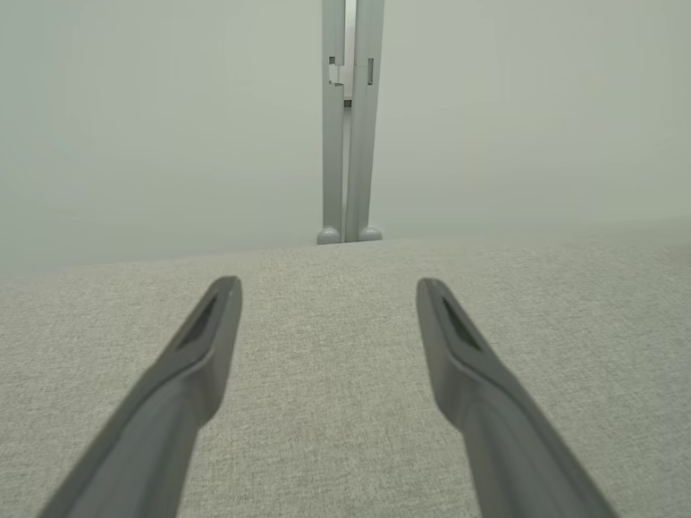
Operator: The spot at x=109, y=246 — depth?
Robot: 26.3 in
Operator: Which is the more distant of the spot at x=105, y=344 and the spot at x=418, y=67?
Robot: the spot at x=418, y=67
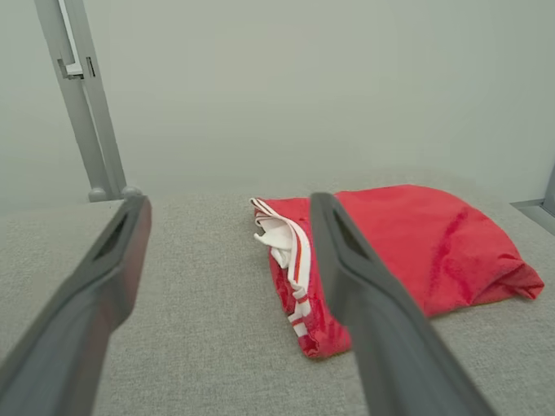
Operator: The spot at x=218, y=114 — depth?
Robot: 29.1 in
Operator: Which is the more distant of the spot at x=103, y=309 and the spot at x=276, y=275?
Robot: the spot at x=276, y=275
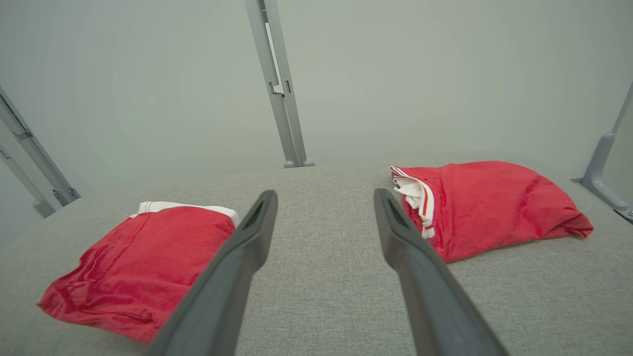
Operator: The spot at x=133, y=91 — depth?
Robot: 30.6 in
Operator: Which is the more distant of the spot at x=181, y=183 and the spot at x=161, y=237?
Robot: the spot at x=181, y=183
